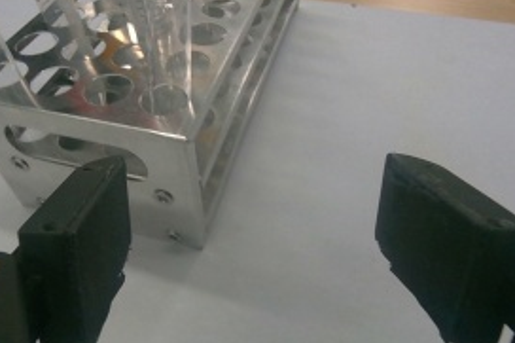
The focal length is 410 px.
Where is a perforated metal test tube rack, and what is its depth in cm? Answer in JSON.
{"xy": [99, 107], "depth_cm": 15.2}
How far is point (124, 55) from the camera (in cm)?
17.2
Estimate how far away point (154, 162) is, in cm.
15.4
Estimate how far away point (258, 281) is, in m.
0.186
